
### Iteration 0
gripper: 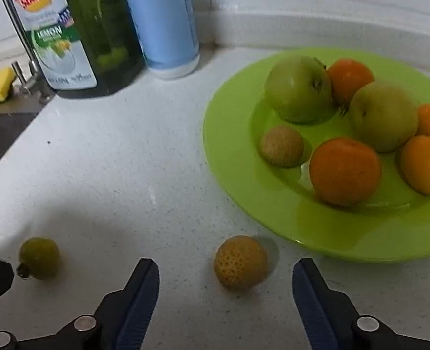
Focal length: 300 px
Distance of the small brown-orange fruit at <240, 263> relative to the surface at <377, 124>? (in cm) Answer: about 12.0 centimetres
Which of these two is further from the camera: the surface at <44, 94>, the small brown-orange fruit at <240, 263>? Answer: the surface at <44, 94>
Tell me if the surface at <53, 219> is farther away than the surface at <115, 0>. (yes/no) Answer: no

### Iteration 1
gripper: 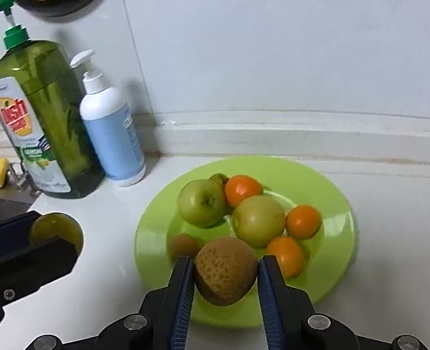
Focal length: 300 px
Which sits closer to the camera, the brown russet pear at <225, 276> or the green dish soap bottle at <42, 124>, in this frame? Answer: the brown russet pear
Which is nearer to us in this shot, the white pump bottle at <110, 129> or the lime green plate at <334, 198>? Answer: the lime green plate
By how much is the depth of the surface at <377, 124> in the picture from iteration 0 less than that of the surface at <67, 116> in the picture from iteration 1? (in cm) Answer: 18.3 centimetres
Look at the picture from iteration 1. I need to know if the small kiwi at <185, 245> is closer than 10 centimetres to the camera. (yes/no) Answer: no
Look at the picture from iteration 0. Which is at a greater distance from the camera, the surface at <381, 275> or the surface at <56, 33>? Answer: the surface at <56, 33>
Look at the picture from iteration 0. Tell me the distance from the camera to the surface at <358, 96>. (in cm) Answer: about 18.4 centimetres
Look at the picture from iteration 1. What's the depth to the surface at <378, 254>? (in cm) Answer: about 26.1 centimetres
